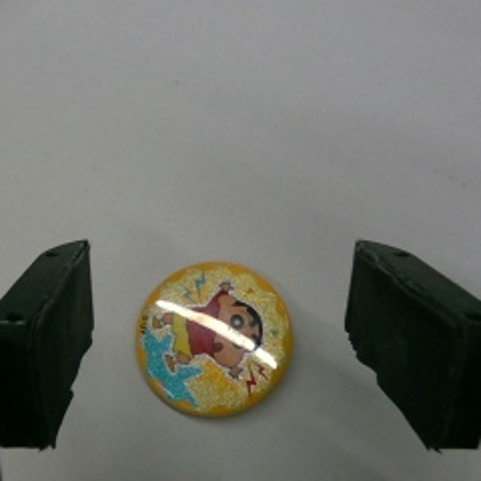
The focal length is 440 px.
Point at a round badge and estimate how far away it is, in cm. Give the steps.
Pixel: (213, 335)
Endpoints: (137, 339), (291, 339)
Apparent span = 291 − 137 = 154 px
Real span ≈ 4.4 cm
Distance = focal length × real span ÷ apparent span = 440 × 4.4 ÷ 154 = 12.6 cm
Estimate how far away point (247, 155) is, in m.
0.159
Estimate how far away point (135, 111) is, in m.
0.173
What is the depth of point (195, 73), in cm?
18.1
